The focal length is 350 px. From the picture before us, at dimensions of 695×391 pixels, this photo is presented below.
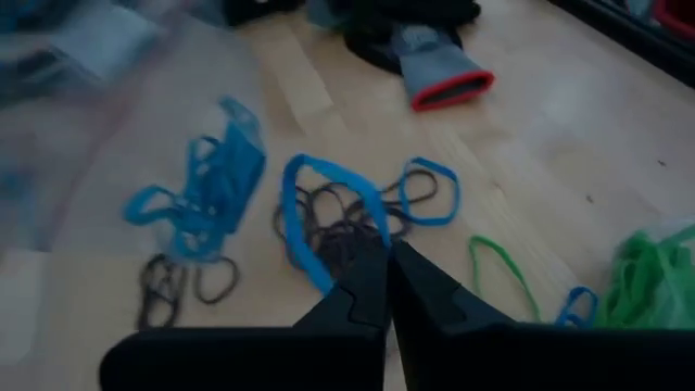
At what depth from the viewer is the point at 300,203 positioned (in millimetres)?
307

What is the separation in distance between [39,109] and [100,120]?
10.4cm

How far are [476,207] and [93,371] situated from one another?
307 millimetres

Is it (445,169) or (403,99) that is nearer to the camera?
(445,169)

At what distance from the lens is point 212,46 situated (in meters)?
0.475

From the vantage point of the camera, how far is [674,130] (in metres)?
0.301

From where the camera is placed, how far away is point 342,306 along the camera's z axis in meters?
0.066

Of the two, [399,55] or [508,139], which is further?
[399,55]

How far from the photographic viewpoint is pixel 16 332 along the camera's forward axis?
10.75 inches

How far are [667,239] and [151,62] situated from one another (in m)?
0.565

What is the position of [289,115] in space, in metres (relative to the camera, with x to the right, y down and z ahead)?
(-0.065, -0.087, 0.374)

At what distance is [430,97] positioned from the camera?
34.9cm

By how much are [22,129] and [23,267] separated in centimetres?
21.3

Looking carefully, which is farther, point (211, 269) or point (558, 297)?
point (211, 269)

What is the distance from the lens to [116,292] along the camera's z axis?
0.281 meters

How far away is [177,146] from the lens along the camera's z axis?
0.370 m

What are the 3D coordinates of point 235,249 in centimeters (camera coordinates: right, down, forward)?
(-9.4, 4.2, 29.0)

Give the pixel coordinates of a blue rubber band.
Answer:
(327, 206)
